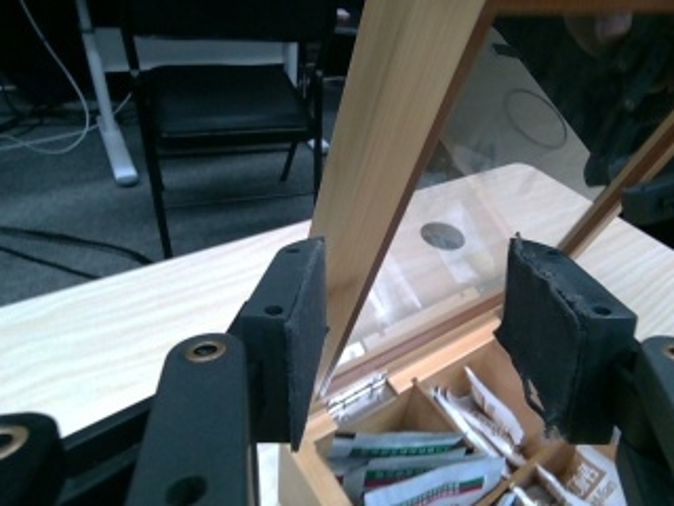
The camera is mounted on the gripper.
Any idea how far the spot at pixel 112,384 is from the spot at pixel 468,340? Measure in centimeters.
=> About 24.2 cm.
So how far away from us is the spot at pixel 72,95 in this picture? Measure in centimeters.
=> That's 191.8 cm.
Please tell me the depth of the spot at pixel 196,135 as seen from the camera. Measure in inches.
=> It's roughly 43.7 in from the lens.
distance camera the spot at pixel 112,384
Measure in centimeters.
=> 32.6 cm.
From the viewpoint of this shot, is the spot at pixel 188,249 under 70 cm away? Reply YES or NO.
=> NO.
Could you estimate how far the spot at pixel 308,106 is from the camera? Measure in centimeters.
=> Looks like 122.8 cm.
